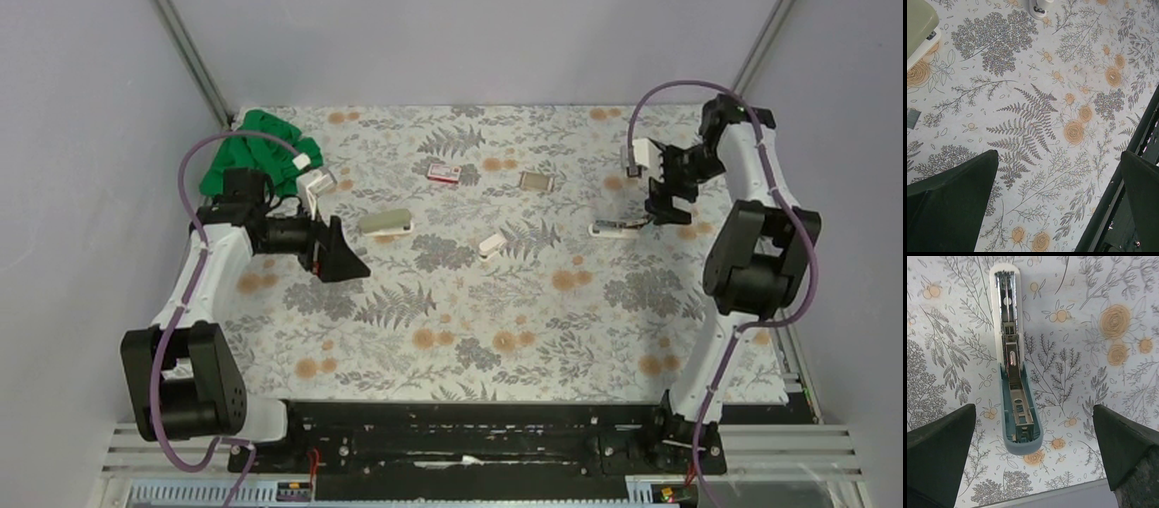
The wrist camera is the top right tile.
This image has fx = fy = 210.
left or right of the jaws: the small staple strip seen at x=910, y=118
Left.

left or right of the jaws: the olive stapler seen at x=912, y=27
Left.

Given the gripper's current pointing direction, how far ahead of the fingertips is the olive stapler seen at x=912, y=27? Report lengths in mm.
125 millimetres.

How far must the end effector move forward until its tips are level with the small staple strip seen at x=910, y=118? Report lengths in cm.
7.8 centimetres.

